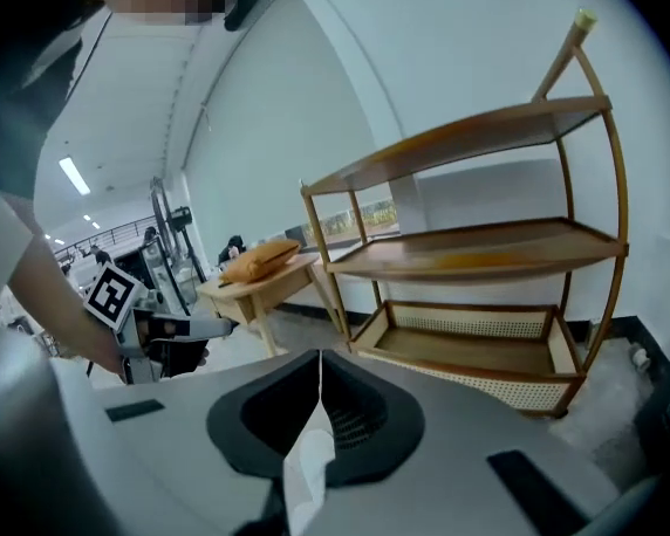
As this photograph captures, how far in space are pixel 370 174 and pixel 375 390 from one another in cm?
44.1

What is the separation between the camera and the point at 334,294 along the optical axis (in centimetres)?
53.8

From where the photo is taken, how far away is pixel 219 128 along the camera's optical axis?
133.2 cm

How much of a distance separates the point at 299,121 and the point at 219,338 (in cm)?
160.5

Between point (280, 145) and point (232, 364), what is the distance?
54.90 inches

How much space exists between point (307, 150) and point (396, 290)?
90.4cm

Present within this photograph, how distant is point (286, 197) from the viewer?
115.3 cm

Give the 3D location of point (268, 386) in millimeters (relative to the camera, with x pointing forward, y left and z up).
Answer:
(62, 27, -49)

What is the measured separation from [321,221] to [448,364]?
946 mm

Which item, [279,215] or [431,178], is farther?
[279,215]

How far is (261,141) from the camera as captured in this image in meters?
1.087

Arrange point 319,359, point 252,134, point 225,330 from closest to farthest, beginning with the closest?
point 319,359
point 225,330
point 252,134

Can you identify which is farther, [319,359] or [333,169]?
[333,169]

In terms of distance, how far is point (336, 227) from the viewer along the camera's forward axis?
1.019 metres

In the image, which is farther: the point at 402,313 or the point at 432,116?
the point at 402,313

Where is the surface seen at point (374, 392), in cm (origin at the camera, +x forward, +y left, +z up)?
(6.4, -1.7, -5.1)

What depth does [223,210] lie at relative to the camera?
71.95 inches

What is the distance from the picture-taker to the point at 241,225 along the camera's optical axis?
1671 millimetres

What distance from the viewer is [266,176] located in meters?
1.191

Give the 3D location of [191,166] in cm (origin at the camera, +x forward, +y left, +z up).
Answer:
(212.4, 229.2, 164.8)

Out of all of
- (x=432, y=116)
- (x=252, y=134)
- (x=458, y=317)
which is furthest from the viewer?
(x=252, y=134)

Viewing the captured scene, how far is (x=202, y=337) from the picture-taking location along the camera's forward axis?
0.588 ft

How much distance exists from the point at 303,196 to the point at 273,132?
3.157 ft
